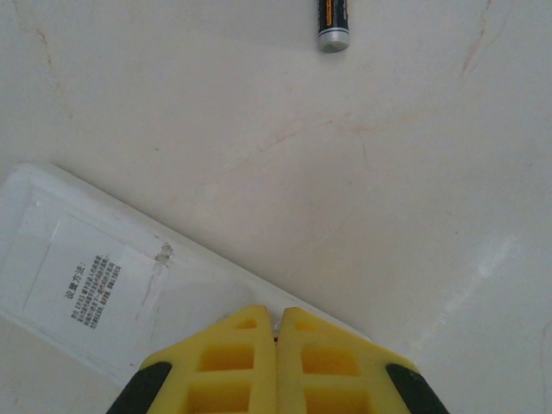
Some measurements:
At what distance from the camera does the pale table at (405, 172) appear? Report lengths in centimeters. 11.4
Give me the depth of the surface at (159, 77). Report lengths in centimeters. 12.1
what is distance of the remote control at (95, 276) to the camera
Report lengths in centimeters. 11.1
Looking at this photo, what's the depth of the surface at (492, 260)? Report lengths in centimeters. 11.2
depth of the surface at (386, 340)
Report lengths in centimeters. 11.7
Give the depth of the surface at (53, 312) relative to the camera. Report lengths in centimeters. 11.3
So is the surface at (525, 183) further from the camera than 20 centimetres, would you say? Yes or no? No
